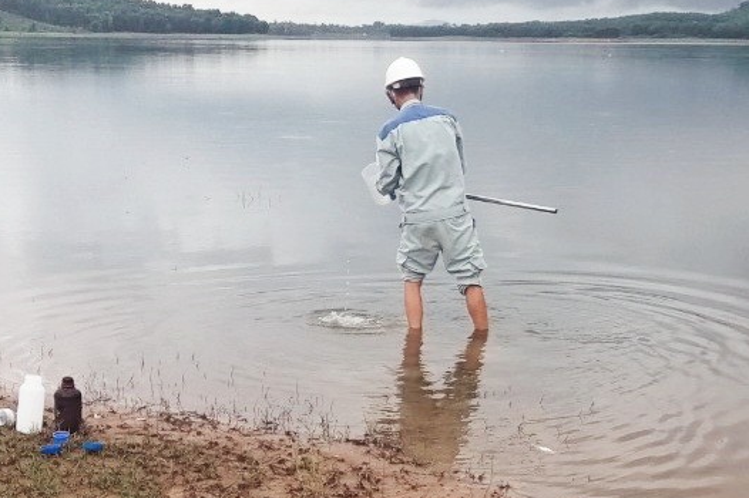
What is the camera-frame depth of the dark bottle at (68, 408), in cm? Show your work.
Edges: (68, 376), (69, 433)
Real size across the line of sight ≈ 40.4 cm
Size in pixels = sqrt((69 - 68)^2 + (433 - 376)^2) = 57 px
Focal length ≈ 950 px
Depth = focal length * real size / size in pixels = 950 * 40.4 / 57 = 673.3 cm
